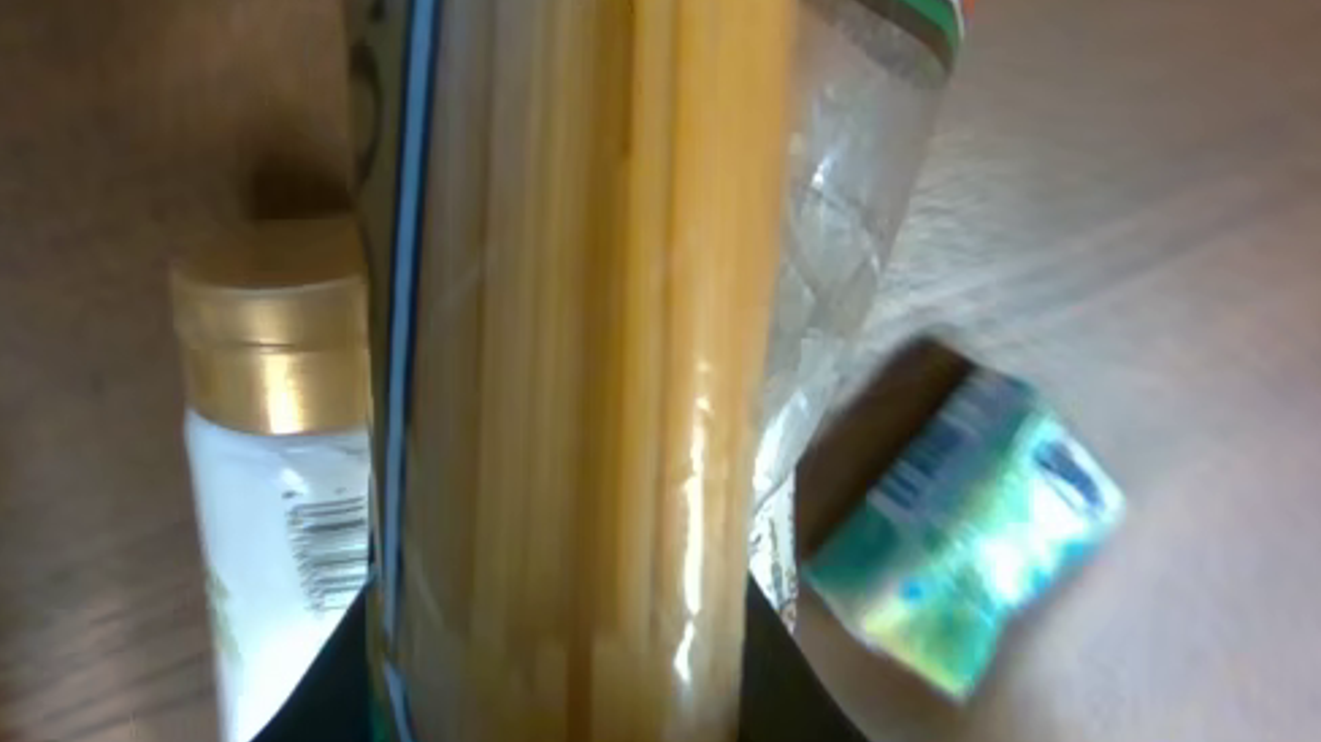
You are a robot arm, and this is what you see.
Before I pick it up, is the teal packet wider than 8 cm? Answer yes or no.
No.
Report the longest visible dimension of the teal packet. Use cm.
7.3
